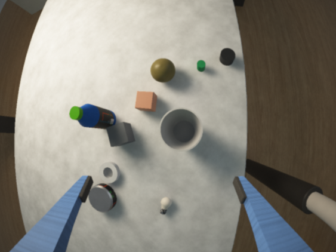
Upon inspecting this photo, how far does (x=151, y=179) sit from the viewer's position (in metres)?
0.444

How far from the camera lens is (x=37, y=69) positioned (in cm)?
55.5

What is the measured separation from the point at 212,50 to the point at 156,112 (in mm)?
242

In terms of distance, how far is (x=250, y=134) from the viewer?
3.592 feet

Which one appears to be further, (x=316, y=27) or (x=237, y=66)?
(x=316, y=27)

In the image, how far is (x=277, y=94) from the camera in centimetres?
107.7

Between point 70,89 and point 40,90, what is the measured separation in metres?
0.174

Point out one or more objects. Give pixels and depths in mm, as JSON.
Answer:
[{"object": "cube", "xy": [146, 101], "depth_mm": 416}, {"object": "cup", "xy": [181, 129], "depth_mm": 437}, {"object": "bulb", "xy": [164, 205], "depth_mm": 406}, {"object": "bottle", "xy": [93, 116], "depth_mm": 362}, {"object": "ball", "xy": [163, 70], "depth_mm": 396}, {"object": "cylinder", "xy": [201, 65], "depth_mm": 415}]

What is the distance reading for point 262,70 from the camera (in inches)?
43.55

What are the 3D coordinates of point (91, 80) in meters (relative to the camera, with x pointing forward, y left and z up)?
(0.497, 0.246, 0.149)

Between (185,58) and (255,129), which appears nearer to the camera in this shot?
(185,58)

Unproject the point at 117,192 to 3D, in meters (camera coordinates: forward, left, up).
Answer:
(0.457, 0.148, -0.192)

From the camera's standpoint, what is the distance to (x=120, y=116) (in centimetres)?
47.1

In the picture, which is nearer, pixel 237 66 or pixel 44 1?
pixel 237 66

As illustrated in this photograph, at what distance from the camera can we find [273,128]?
1068 mm

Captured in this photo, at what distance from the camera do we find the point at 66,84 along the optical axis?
1.688ft

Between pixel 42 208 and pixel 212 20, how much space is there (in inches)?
36.77

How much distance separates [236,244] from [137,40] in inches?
57.55
